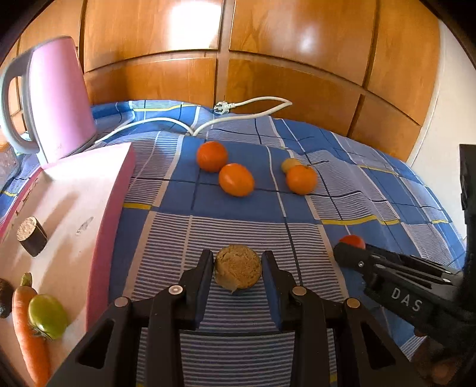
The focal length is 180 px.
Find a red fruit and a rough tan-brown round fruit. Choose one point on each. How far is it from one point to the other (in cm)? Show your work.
Red fruit: at (352, 241), depth ≈ 14.2 cm
Rough tan-brown round fruit: at (238, 270), depth ≈ 11.0 cm
Offset in the image plane ≈ 10.7 cm
Depth offset = 14.2 − 11.0 = 3.2 cm
Distance = √(offset in the image plane² + depth offset²) = √(10.7² + 3.2²) = 11.2 cm
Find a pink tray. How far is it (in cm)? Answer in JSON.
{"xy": [117, 208], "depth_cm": 14.5}
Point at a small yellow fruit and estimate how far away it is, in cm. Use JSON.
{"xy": [291, 164], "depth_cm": 23.6}
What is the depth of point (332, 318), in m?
0.062
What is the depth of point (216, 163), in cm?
21.3
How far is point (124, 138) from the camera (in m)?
0.250
